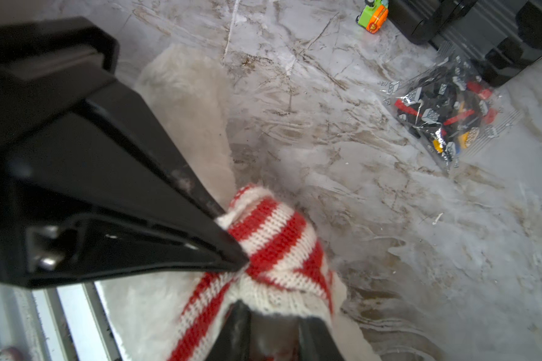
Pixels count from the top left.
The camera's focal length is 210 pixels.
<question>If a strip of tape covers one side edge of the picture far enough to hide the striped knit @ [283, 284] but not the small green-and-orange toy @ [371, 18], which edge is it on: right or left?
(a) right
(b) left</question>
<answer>(b) left</answer>
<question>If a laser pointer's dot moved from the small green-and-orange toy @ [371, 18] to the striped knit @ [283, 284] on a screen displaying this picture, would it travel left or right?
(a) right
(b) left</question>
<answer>(b) left</answer>
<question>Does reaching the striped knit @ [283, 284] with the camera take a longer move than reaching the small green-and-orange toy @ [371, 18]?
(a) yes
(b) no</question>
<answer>(b) no</answer>
